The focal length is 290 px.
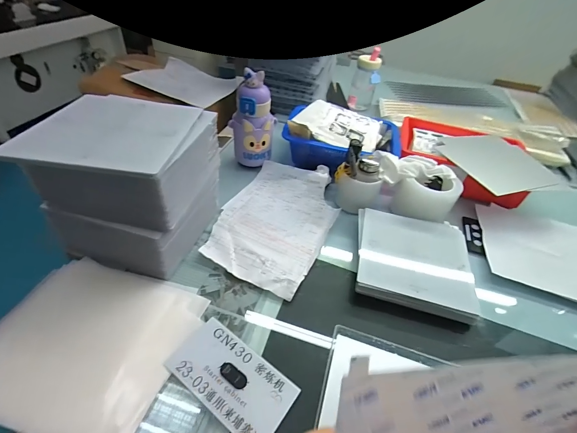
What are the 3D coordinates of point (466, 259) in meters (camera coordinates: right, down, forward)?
(0.299, 0.073, 0.494)

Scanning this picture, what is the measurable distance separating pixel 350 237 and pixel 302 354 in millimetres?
238

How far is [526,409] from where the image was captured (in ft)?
0.566

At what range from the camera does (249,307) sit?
43.1cm

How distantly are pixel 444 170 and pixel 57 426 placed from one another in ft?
2.307

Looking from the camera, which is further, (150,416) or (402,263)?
(402,263)

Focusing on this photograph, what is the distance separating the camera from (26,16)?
191.6cm

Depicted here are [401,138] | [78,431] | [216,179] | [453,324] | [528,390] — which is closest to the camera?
[528,390]

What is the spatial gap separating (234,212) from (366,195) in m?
0.263

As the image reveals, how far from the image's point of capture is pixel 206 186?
1.613 feet

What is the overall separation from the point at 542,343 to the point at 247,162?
0.607 m

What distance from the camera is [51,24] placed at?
205.5 cm

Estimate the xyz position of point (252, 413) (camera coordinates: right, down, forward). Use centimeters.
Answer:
(-4.0, 22.2, 32.9)

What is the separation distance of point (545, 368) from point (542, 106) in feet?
5.011

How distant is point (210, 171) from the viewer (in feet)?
1.592

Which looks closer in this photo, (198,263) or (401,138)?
(198,263)

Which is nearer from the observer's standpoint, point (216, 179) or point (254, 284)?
point (254, 284)

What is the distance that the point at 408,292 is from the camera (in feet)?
1.453

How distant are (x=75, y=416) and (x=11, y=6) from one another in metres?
2.635

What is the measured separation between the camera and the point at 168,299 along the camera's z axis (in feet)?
1.374

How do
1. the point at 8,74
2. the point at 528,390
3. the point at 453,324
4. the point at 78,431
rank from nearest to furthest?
the point at 528,390 → the point at 78,431 → the point at 453,324 → the point at 8,74

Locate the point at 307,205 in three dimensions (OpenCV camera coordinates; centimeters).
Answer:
(3.9, -2.2, 59.3)

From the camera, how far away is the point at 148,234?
38.4 cm
